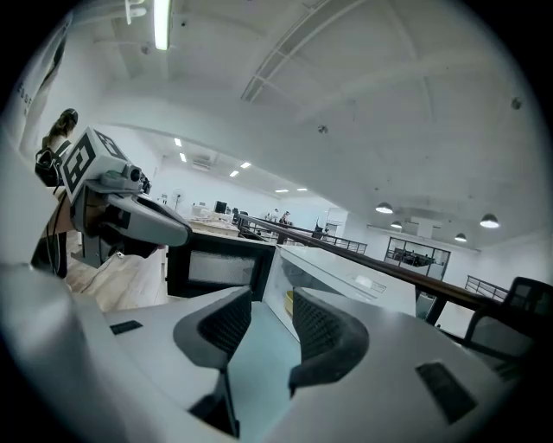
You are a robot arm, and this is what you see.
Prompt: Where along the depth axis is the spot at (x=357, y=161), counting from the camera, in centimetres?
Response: Approximately 327.5 centimetres.

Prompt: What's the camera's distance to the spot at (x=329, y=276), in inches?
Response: Approximately 10.9 inches.

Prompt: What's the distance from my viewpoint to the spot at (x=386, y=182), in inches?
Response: Approximately 139.0 inches.

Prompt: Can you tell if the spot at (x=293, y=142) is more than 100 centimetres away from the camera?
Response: Yes.

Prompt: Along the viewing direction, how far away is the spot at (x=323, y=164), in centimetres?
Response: Approximately 330.6 centimetres.

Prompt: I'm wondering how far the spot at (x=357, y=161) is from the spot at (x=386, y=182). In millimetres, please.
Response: Approximately 1448 millimetres.

